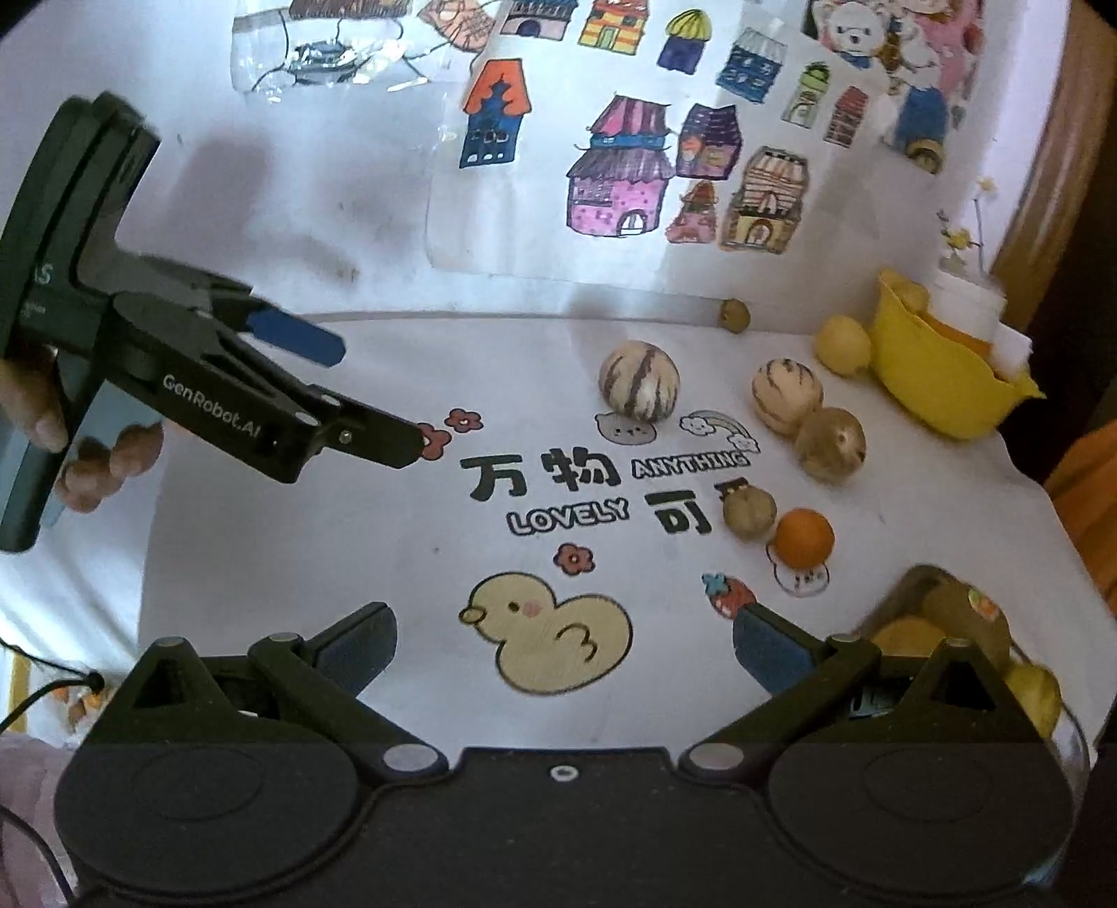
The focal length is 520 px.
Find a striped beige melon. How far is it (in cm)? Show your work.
Position in the image: (637, 379)
Endpoints: (602, 365), (677, 396)
Size in the image = √((677 - 602)² + (396 - 365)²) = 81 px
Actual size ≈ 5.0 cm
Depth = focal length · actual size / size in the image = 520 · 5.0 / 81 = 32.1 cm
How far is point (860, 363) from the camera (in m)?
0.433
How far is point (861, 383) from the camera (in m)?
0.457
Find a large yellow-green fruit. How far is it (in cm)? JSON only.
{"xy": [843, 348], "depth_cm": 43.4}
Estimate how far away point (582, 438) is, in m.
0.308
